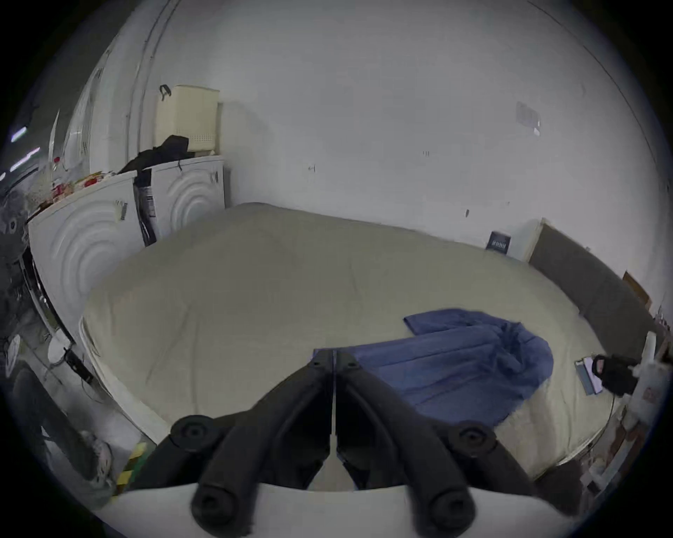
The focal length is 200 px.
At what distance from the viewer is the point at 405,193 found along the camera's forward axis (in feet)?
3.443

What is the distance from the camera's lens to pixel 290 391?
0.232 ft

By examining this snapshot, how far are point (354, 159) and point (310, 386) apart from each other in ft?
3.822

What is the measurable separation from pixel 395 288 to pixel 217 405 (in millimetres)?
500

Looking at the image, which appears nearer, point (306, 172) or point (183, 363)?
point (183, 363)

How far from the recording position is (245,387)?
0.262 m

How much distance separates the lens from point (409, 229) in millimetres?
1087

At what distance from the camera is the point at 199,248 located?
60.6 cm

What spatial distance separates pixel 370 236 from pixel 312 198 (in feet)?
1.671

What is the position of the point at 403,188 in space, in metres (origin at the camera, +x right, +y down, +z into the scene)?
(0.383, -0.464, 1.038)

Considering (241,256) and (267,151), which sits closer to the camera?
(241,256)

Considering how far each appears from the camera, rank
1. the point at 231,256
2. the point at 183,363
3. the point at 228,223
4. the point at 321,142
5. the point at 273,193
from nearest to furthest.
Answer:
the point at 183,363, the point at 231,256, the point at 228,223, the point at 321,142, the point at 273,193

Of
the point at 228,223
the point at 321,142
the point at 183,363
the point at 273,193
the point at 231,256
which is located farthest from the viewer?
the point at 273,193

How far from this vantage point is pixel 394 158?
0.967m

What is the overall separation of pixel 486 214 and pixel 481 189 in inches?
6.50

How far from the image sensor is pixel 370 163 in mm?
1009

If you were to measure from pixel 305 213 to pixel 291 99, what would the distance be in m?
0.737

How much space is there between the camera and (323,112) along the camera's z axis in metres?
0.906

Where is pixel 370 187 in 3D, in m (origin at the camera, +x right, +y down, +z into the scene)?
(0.192, -0.478, 1.074)

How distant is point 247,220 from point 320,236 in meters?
0.393

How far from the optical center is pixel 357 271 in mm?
598

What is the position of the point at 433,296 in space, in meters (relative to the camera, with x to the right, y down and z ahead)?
(0.279, 0.076, 0.529)

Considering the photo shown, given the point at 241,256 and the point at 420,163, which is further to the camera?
the point at 420,163
